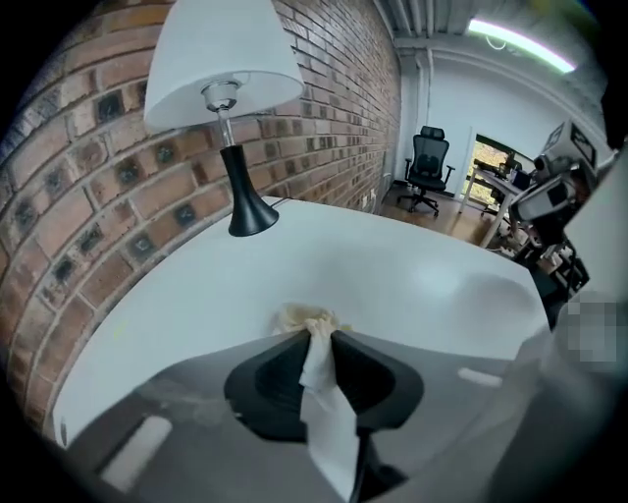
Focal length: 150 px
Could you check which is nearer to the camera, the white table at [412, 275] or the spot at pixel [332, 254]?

the white table at [412, 275]

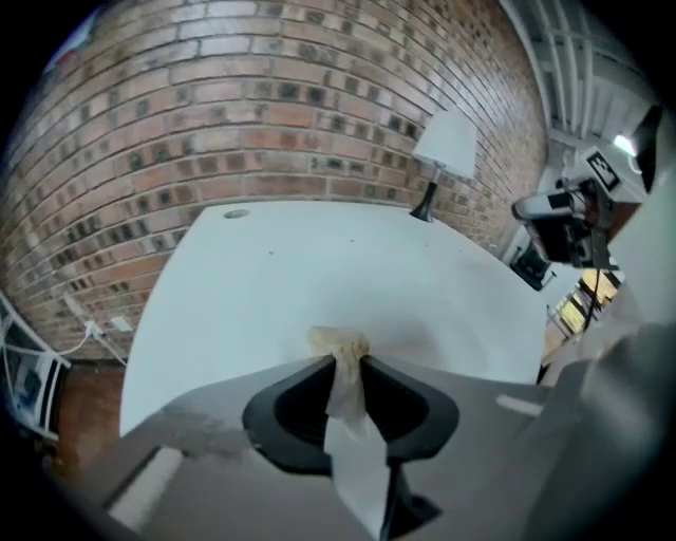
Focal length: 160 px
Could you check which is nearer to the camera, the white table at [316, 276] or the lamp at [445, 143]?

the white table

